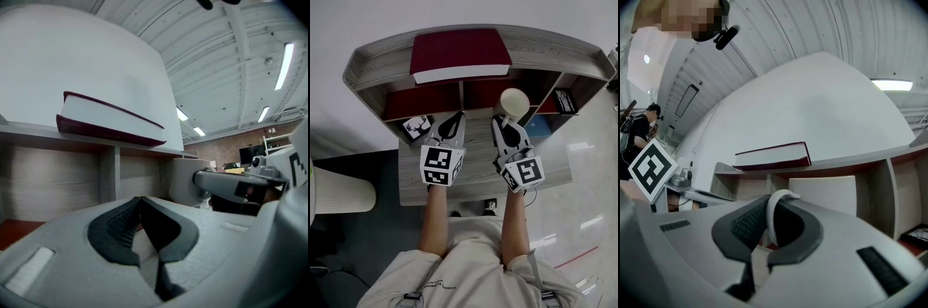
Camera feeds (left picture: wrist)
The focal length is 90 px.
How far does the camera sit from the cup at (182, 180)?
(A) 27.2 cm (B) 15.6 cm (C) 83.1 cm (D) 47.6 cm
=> (B) 15.6 cm
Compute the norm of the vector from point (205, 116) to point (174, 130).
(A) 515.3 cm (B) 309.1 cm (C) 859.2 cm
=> (B) 309.1 cm
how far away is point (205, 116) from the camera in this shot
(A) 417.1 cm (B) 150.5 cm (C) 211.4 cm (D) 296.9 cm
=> (D) 296.9 cm
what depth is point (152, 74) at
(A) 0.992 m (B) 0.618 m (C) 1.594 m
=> (B) 0.618 m
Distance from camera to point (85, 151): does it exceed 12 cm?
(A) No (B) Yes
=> (B) Yes
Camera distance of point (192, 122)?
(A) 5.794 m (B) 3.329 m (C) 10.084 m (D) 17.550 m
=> (B) 3.329 m
